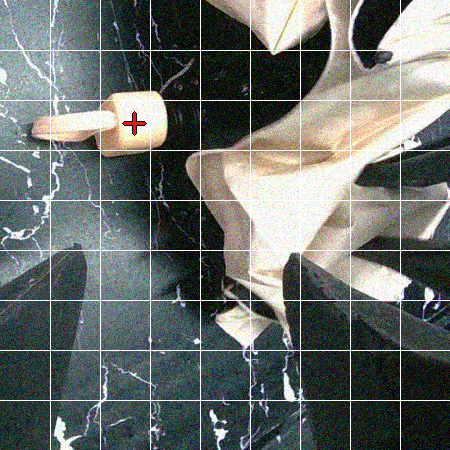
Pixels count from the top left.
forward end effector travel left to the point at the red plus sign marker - 77 millimetres
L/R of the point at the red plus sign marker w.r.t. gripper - Left
